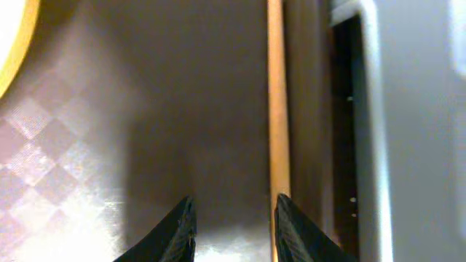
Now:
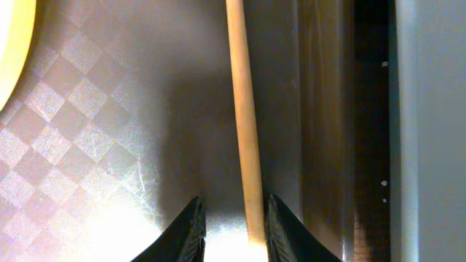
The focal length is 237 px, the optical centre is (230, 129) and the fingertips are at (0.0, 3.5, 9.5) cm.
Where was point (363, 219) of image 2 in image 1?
[337, 233]
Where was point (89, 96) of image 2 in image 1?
[80, 114]
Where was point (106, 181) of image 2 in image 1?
[90, 203]
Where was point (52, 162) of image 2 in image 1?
[29, 183]
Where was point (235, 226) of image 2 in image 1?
[223, 246]
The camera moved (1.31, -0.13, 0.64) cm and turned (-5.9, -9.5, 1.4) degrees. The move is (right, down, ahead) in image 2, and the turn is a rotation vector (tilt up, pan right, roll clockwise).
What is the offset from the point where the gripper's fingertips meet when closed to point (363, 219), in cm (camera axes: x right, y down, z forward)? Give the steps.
Same point in image 1: (337, 233)
Lens distortion: small
Without the rotation = (337, 233) rotated by (5.9, 9.5, -1.4) degrees = (385, 210)
Shift in x = 385 - 363 = 22 px
Pixels from centre = 385 - 230 = 155 px
Depth = (focal length · move right - pixels from centre · move ahead) / shift = (237 · 1.31 - 155 · 0.64) / 22 = (310.47 - 99.2) / 22 = 211.27 / 22 = 9.6 cm
Right of the camera = (x - centre x) · depth / focal length = (363 - 230) · 9.6 / 237 = 5.4 cm
Down from the camera = (y - centre y) · depth / focal length = (219 - 129) · 9.6 / 237 = 3.6 cm
From the fingertips = (right, down, depth) - fingertips = (5.4, 3.6, 9.6) - (0.0, 3.5, 9.5) = (5.4, 0.1, 0.1) cm
Between the fingers? no
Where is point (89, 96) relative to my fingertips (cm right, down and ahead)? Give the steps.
Same point in image 1: (80, 114)
Lens distortion: small
Without the rotation = (80, 114) rotated by (5.9, 9.5, -1.4) degrees = (128, 94)
Shift in x = 128 - 89 = 39 px
Pixels from centre = 128 - 230 = -102 px
Depth = (focal length · move right - pixels from centre · move ahead) / shift = (237 · 1.31 - (-102) · 0.64) / 39 = (310.47 - (-65.28)) / 39 = 375.75 / 39 = 9.6 cm
Right of the camera = (x - centre x) · depth / focal length = (89 - 230) · 9.6 / 237 = -5.7 cm
Down from the camera = (y - centre y) · depth / focal length = (96 - 129) · 9.6 / 237 = -1.3 cm
From the fingertips = (right, down, depth) - fingertips = (-5.7, -1.3, 9.6) - (0.0, 3.5, 9.5) = (-5.7, -4.8, 0.1) cm
Between the fingers? no
